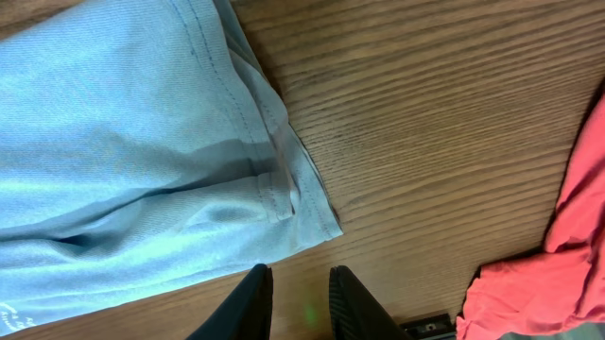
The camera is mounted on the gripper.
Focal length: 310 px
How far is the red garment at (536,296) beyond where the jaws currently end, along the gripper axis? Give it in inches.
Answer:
6.2
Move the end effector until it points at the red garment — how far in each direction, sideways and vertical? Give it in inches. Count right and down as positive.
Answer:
+9.4, +6.9
